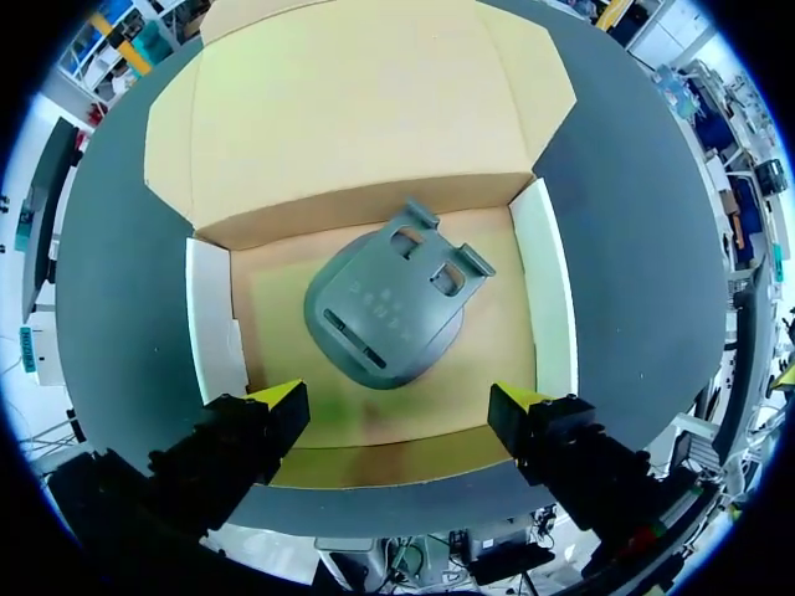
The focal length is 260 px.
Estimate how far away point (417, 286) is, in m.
0.127
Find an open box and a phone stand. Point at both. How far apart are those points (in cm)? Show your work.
Open box: at (547, 286), depth: about 12.3 cm
Phone stand: at (388, 312), depth: about 12.6 cm
Offset across the image: about 8.4 cm
Depth offset = 12.6 - 12.3 = 0.3 cm
Total distance = sqrt(offset across the image^2 + depth offset^2) = sqrt(8.4^2 + 0.3^2) = 8.4 cm
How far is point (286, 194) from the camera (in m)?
0.108
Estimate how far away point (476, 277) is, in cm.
12.6
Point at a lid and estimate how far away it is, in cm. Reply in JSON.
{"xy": [362, 112], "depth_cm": 9.9}
